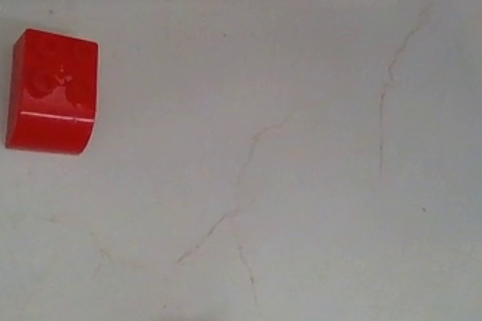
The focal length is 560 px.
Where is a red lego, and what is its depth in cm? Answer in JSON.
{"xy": [56, 68], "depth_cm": 23.1}
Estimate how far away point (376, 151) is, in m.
0.370
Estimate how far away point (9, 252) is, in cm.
22.2
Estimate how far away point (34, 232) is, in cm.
23.0
